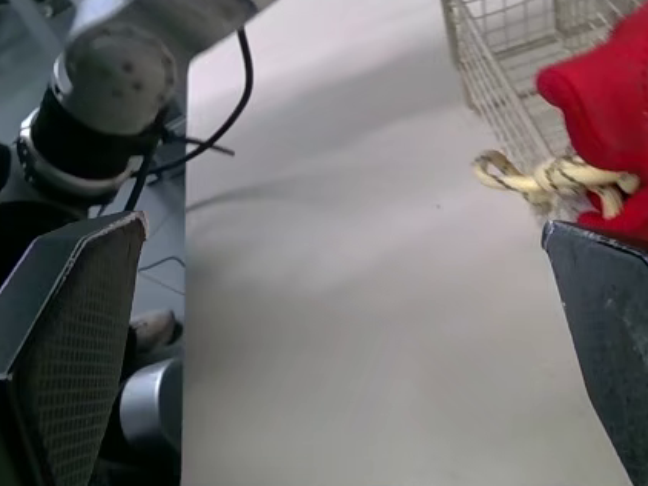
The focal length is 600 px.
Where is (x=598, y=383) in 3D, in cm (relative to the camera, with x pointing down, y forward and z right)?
(2.0, 8.7, 3.9)

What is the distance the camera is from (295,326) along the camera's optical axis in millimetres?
333

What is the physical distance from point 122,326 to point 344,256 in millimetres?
265

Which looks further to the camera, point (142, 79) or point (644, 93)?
point (142, 79)

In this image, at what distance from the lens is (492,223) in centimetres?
32.9

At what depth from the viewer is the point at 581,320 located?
0.301 ft

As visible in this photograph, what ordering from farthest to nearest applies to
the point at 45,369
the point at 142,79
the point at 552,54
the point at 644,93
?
the point at 552,54 > the point at 142,79 > the point at 644,93 > the point at 45,369

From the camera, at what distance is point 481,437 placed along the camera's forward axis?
10.45 inches

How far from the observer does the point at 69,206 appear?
1.118 feet

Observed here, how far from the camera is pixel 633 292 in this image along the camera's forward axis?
0.079 metres

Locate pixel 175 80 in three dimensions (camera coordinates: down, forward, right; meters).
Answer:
(-0.084, 0.302, -0.077)

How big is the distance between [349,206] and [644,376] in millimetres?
300

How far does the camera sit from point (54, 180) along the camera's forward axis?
0.328 metres

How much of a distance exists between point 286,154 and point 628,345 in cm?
35.7

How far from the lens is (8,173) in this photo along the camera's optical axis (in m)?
0.328

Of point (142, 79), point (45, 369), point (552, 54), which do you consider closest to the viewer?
point (45, 369)

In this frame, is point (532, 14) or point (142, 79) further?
point (532, 14)

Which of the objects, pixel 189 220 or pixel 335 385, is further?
pixel 189 220

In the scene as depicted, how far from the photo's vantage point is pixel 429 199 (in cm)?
35.5

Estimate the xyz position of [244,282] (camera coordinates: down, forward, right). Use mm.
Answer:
(23, 363, -48)

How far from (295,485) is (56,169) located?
20.8 centimetres

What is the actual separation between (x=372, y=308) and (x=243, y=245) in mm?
102

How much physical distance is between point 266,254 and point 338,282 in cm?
5.5
